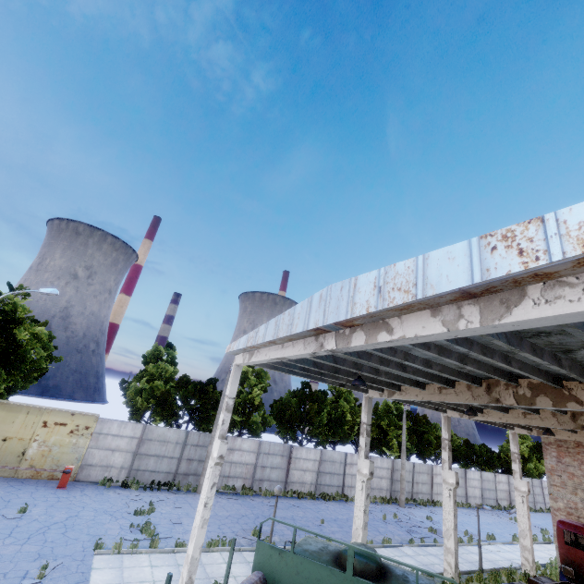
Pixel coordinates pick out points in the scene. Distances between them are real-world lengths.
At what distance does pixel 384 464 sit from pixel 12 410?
3077 cm

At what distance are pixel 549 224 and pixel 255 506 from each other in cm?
2352

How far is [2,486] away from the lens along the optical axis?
51.9 ft

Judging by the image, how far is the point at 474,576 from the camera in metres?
15.1

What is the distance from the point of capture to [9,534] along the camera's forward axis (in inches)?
455

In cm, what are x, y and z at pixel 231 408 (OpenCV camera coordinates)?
(-231, 448, 1130)

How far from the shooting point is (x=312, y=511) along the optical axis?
21.5 metres

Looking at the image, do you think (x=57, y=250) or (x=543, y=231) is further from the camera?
(x=57, y=250)

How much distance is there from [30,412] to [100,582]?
13153mm

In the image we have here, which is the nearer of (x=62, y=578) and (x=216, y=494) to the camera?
(x=62, y=578)

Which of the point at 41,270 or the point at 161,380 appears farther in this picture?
the point at 41,270

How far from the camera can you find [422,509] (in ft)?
92.9

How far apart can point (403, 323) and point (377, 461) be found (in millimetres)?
30489

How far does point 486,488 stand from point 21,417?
4738 centimetres

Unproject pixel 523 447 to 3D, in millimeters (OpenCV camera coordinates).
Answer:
(35766, 24101, 45492)

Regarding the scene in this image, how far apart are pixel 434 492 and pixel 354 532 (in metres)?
26.1

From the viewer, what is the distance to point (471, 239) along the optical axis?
3846mm

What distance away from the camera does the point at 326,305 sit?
6.47 meters

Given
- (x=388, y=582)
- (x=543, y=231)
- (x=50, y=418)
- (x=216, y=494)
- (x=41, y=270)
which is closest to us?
(x=543, y=231)

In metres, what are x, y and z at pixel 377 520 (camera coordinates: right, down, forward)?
(6.43, 17.19, 22.14)

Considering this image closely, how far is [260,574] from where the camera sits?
4890mm

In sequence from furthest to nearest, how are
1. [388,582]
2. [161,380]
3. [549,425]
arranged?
[161,380]
[549,425]
[388,582]

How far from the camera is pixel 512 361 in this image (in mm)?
7321
